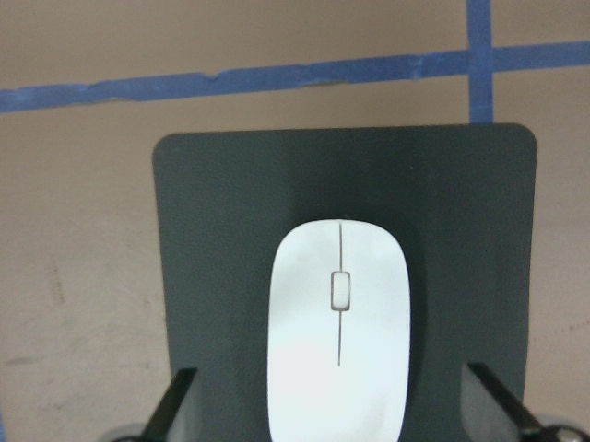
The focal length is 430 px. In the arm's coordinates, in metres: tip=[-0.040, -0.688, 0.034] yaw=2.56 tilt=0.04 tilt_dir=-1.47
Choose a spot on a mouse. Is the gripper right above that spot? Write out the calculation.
Mouse: at (338, 356)
Where the gripper would land: (326, 357)
Offset right in the image ~ 0.006 m
Offset up in the image ~ 0.000 m
Image right, in the arm's axes = (cos(yaw), sin(yaw)) = (cos(2.56), sin(2.56)) = (-0.836, 0.549)
Image up, in the arm's axes = (-sin(yaw), cos(yaw)) = (-0.549, -0.836)
Move = offset right * image right + offset up * image up = 0.006 * (-0.836, 0.549) + 0.000 * (-0.549, -0.836) = (-0.005, 0.003) m
Goal = tip + move = (-0.040, -0.688) + (-0.005, 0.003) = (-0.045, -0.685) m
Distance to move = sqrt((-0.005)**2 + 0.003**2) = 0.006 m
Lined up (within 0.02 m)? 0.006 < 0.02, so yes
